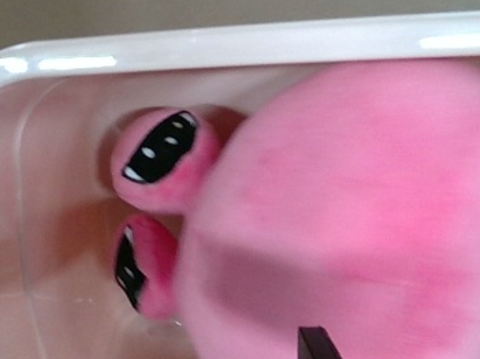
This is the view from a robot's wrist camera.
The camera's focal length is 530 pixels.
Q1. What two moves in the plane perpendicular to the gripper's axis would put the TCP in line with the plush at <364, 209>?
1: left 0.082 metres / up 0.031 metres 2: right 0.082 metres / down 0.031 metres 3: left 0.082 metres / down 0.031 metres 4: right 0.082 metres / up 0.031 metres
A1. 4: right 0.082 metres / up 0.031 metres

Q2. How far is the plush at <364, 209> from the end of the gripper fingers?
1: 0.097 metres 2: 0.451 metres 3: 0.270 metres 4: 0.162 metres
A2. 1: 0.097 metres

